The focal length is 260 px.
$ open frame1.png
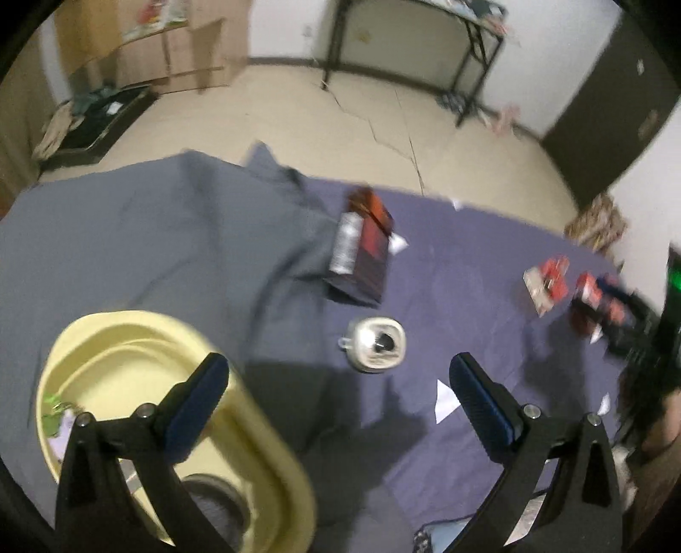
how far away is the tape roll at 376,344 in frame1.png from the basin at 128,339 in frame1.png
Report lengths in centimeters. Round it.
21

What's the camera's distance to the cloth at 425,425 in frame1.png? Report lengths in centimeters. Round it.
20

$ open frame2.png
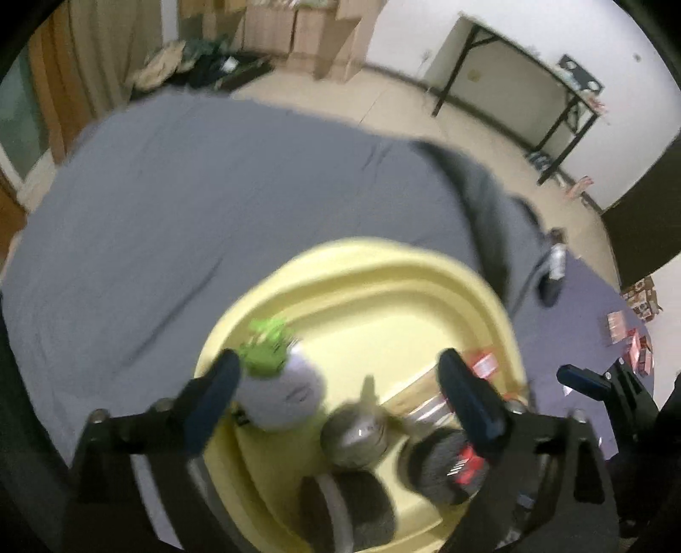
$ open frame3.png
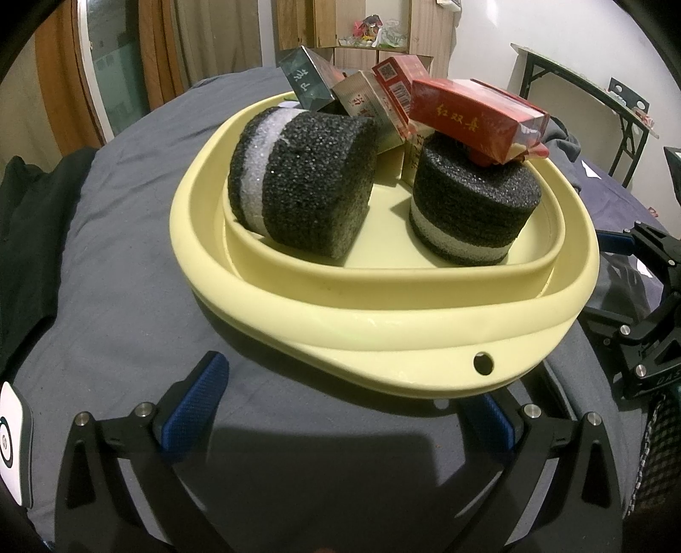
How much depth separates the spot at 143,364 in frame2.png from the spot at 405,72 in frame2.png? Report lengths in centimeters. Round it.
125

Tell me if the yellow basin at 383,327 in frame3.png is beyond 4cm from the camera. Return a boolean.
true

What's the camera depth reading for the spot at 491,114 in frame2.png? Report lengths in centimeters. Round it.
148

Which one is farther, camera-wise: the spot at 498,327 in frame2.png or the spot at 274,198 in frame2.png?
spot at 274,198 in frame2.png

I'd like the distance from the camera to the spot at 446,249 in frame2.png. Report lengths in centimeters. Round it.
26

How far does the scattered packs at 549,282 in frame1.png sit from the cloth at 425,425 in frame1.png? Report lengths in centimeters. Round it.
24

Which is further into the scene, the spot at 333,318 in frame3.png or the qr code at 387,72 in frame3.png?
qr code at 387,72 in frame3.png

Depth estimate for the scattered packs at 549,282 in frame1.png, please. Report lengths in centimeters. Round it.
25

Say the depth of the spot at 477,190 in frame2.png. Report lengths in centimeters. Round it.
26

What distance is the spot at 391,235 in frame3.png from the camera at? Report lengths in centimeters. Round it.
14

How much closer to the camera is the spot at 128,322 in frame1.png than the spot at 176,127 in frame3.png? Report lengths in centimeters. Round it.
11

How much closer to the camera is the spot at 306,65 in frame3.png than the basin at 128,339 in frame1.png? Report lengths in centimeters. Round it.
3

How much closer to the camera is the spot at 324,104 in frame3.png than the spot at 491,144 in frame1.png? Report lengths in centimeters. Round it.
128

